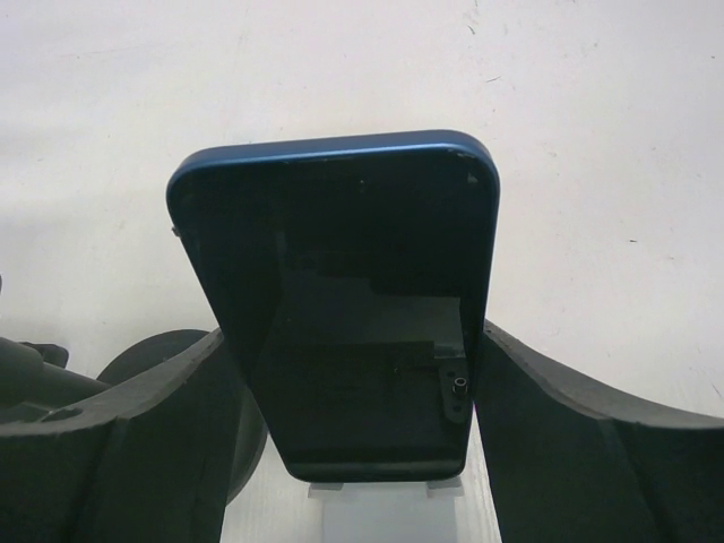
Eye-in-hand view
In the real world, how wide is the blue-edged phone at [351, 259]? Give it in centimeters. Reply in plain English.
=> A gripper closing on the blue-edged phone at [351, 259] needs an opening of about 7.0 cm.
From where the camera stands, is the white phone stand at [385, 509] or the blue-edged phone at [351, 259] closer? Reply in plain English.
=> Comparing how far the white phone stand at [385, 509] and the blue-edged phone at [351, 259] are from the camera, the nearer is the blue-edged phone.
Can you estimate how far the blue-edged phone at [351, 259] is from the white phone stand at [385, 509]? Give it in centimeters. Reply in plain English.
=> The Euclidean distance from the white phone stand at [385, 509] to the blue-edged phone at [351, 259] measures 17.5 cm.
